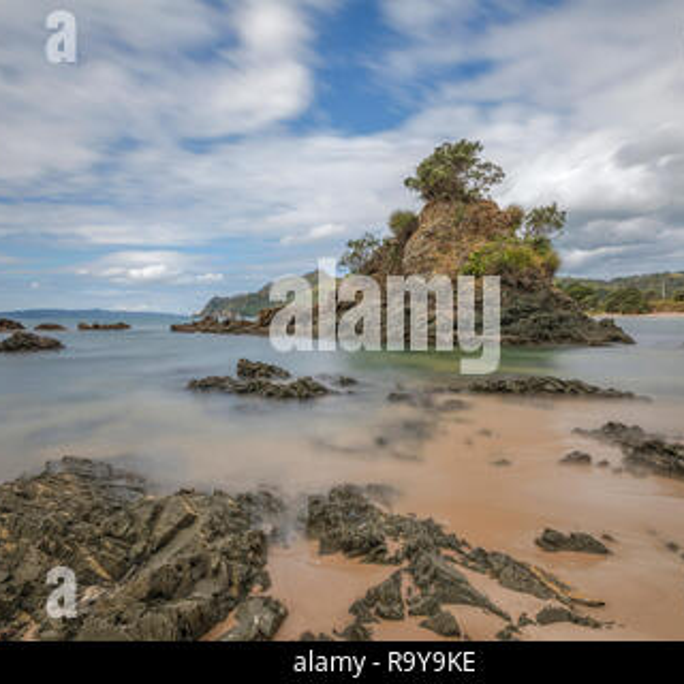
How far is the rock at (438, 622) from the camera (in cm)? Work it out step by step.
Opposite edges: (426, 617), (462, 636)
True size ≈ 30.4 cm
Apparent size = sqrt((462 - 426)^2 + (636 - 617)^2) = 41 px
Focal length ≈ 390 px
Distance = focal length * true size / apparent size = 390 * 30.4 / 41 = 289.2 cm
